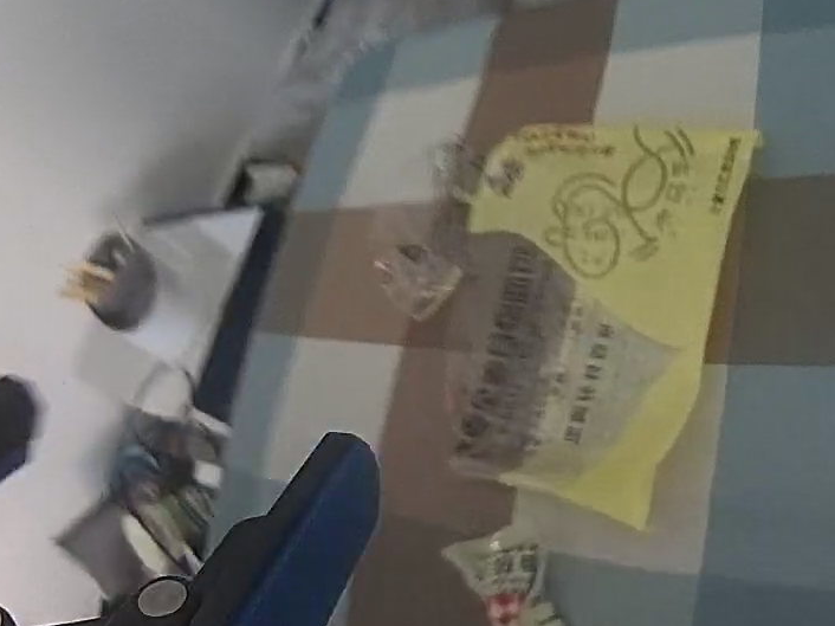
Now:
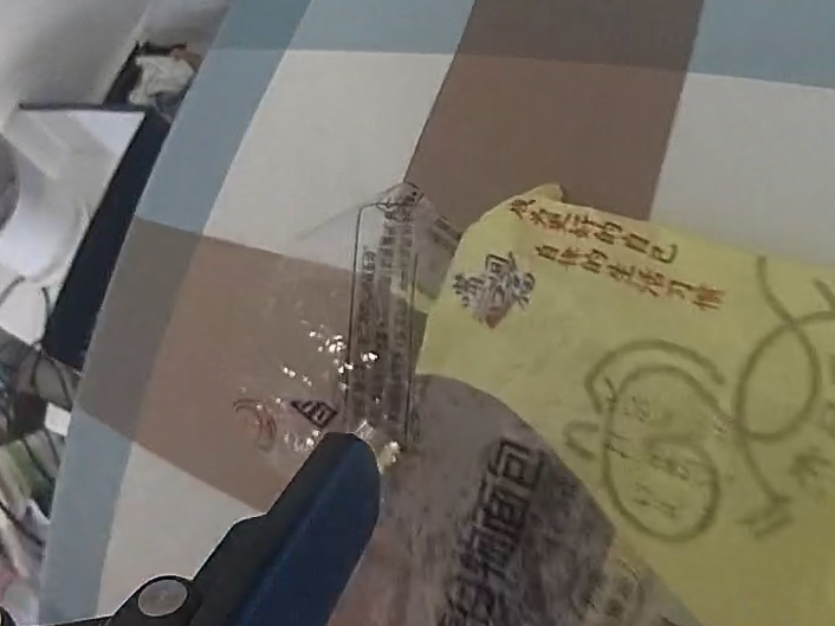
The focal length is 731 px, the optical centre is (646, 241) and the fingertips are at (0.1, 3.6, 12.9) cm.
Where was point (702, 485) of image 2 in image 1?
[611, 241]
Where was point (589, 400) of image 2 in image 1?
[554, 214]
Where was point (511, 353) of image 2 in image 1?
[515, 205]
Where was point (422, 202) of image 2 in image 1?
[467, 149]
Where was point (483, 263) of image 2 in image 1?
[499, 166]
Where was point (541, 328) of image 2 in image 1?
[528, 187]
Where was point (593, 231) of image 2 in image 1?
[551, 134]
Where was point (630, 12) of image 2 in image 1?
[578, 30]
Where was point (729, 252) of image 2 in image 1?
[620, 128]
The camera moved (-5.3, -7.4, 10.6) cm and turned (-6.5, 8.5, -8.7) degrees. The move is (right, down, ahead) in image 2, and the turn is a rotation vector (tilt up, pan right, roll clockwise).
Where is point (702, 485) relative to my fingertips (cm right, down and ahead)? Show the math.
In image 1: (611, 241)
Lens distortion: small
Without the rotation = (611, 241) rotated by (6.5, -8.5, 8.7) degrees = (507, 143)
Disparity in y = 143 - 485 = -342 px
Pixels from centre = 143 - 241 = -98 px
Depth = (focal length × move down - pixels from centre × move ahead) / disparity = (731 × (-7.4) - (-98) × 10.6) / (-342) = (-5409.4 - (-1038.8)) / (-342) = -4370.6 / (-342) = 12.8 cm
Right of the camera ≈ 1.0 cm
Down from the camera ≈ 4.5 cm
From the fingertips = (right, down, depth) - fingertips = (1.0, 4.5, 12.8) - (0.1, 3.6, 12.9) = (0.9, 0.9, -0.1) cm
Would the fingertips close on that exact spot? yes
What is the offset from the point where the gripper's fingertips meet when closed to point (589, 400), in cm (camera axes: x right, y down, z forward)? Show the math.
In image 1: (554, 214)
Lens distortion: small
Without the rotation = (554, 214) rotated by (6.5, -8.5, 8.7) degrees = (451, 106)
Disparity in y = 106 - 400 = -294 px
Pixels from centre = 106 - 241 = -135 px
Depth = (focal length × move down - pixels from centre × move ahead) / disparity = (731 × (-7.4) - (-135) × 10.6) / (-294) = (-5409.4 - (-1431)) / (-294) = -3978.4 / (-294) = 13.5 cm
Right of the camera = (x - centre x) × depth / focal length = (589 - 646) × 13.5 / 731 = -1.1 cm
Down from the camera = (y - centre y) × depth / focal length = (400 - 241) × 13.5 / 731 = 2.9 cm
From the fingertips = (right, down, depth) - fingertips = (-1.1, 2.9, 13.5) - (0.1, 3.6, 12.9) = (-1.2, -0.7, 0.6) cm
Would the fingertips close on that exact spot? maybe
